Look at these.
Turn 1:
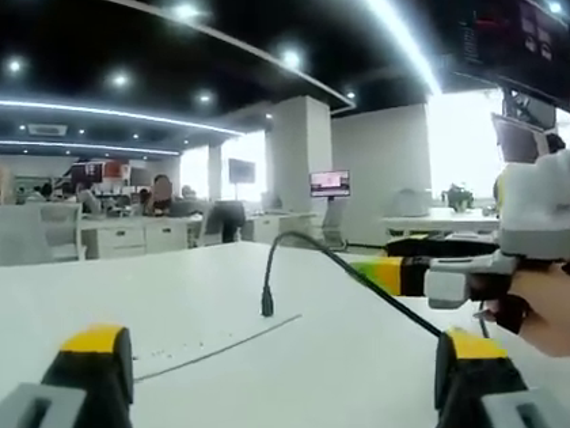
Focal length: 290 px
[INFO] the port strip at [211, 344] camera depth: 0.3m
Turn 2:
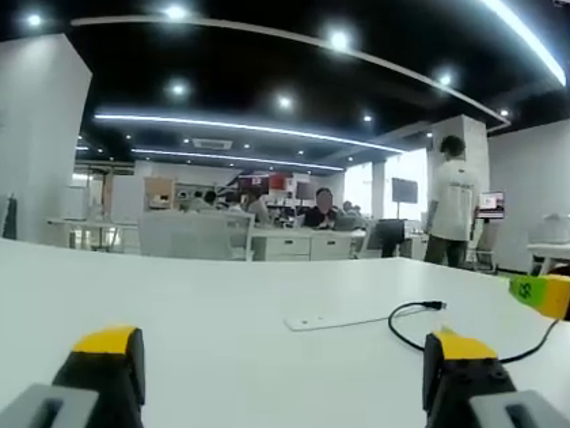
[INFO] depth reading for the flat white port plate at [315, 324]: 0.4m
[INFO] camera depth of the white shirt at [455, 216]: 2.1m
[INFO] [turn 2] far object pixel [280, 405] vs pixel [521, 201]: pixel [521, 201]
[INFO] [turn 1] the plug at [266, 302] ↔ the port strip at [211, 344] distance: 0.1m
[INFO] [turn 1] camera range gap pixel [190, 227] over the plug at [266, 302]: 2.1m
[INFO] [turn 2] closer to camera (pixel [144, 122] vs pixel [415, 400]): pixel [415, 400]
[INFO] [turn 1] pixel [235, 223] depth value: 2.4m
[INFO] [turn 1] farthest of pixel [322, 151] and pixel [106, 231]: pixel [322, 151]
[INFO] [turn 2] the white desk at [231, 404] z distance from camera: 0.2m
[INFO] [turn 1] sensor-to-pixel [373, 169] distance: 5.0m
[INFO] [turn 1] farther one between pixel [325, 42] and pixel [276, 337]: pixel [325, 42]
